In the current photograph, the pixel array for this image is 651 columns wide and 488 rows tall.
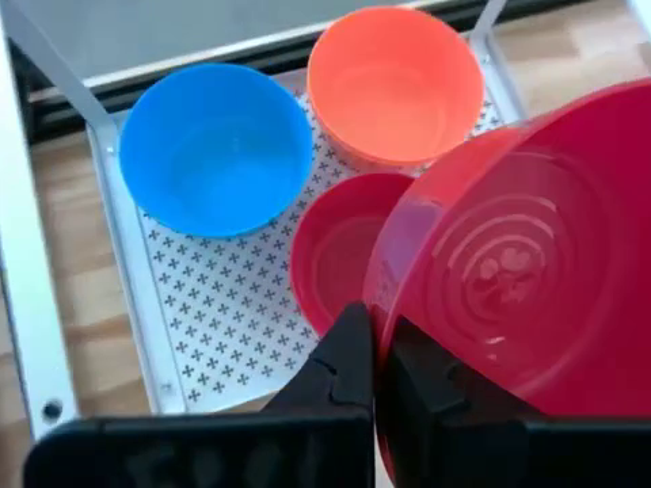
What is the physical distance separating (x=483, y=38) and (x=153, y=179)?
0.926 ft

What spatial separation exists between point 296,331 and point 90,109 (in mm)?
203

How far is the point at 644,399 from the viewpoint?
0.429 ft

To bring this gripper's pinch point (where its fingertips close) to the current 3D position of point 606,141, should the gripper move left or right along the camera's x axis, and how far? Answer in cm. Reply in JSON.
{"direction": "right", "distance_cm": 6.1}

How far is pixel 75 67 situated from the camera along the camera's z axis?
34.2 cm

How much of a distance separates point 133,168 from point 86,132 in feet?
0.257

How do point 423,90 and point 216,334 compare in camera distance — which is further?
point 423,90

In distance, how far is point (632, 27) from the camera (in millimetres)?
385

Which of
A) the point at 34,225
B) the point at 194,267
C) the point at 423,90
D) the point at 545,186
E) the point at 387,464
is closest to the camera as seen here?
the point at 387,464

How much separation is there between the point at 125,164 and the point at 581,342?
25.5 centimetres

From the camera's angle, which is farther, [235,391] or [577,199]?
[235,391]

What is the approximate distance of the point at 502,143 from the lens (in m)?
0.081

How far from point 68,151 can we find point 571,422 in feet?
1.178

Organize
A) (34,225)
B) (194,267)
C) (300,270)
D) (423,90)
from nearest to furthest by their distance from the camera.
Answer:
(34,225)
(300,270)
(194,267)
(423,90)

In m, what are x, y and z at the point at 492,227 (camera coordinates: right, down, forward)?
(0.050, -0.005, 0.130)

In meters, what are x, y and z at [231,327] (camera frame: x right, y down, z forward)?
(-0.062, 0.056, 0.294)

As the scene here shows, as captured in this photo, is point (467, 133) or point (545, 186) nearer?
point (545, 186)

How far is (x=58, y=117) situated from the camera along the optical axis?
307mm

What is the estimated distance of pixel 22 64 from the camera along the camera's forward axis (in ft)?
1.019

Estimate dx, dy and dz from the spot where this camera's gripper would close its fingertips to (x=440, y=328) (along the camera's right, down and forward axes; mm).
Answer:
(23, 7, 29)

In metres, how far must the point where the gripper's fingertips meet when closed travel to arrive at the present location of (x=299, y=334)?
0.193

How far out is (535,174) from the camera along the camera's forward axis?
0.126 metres

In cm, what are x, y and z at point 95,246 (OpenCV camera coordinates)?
(-15.7, 0.1, 30.3)

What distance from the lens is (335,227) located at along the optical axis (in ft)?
1.002

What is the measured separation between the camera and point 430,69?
1.069 feet

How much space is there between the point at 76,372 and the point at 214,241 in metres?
0.120

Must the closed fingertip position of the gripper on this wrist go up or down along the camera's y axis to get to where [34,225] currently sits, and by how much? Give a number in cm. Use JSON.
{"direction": "up", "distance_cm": 2.7}
